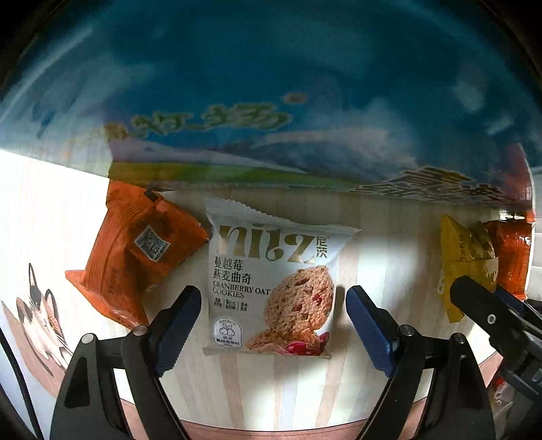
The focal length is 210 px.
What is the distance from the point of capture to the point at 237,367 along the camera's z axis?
0.121 m

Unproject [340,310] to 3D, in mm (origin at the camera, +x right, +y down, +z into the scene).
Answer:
(46, 50, 118)

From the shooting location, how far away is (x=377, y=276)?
0.383 feet

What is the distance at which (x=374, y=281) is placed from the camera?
117 millimetres

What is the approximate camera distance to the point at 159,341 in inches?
2.54

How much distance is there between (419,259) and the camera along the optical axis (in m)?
0.115

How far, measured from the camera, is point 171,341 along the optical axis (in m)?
0.072

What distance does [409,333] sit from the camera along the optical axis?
0.063 m

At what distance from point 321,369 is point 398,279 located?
0.266 feet

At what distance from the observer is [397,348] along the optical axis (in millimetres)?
60

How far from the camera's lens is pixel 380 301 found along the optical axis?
0.116 meters

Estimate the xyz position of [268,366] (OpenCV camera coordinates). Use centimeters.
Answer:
(0.1, 9.3, 12.0)

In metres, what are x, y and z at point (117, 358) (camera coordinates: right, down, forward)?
(-0.057, 0.049, 0.053)
